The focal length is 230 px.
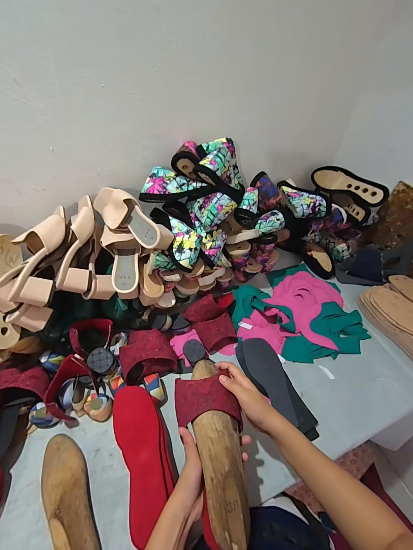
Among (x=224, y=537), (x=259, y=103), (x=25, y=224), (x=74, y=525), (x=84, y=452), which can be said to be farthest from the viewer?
(x=259, y=103)

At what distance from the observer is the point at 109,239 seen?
54.7 cm

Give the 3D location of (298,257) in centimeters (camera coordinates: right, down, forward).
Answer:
(33.0, -6.4, 83.2)

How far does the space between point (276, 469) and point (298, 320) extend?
342 mm

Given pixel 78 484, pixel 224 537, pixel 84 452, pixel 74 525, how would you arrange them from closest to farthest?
pixel 224 537
pixel 74 525
pixel 78 484
pixel 84 452

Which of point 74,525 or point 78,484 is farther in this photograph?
point 78,484

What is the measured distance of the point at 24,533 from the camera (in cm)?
42.0

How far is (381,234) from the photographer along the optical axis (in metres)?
0.743

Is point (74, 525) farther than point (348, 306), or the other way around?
point (348, 306)

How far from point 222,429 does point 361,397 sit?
1.321 ft

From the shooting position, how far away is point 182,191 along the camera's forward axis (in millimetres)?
579

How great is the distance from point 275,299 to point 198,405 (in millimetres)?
430

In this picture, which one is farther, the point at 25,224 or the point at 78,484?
the point at 25,224

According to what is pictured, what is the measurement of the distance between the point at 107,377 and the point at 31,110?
583mm

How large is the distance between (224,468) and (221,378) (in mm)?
125

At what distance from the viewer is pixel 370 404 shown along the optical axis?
0.536m

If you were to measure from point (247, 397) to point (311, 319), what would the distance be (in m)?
0.377

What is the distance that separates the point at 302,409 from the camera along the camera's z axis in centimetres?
52.2

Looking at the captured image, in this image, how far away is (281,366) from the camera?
583 mm

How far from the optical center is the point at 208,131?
742 millimetres

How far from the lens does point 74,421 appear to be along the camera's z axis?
1.736 feet

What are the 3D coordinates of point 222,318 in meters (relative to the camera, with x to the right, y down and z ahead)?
(0.043, 0.116, 0.618)

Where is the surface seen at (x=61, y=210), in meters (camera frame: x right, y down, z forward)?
(-0.329, -0.147, 0.524)
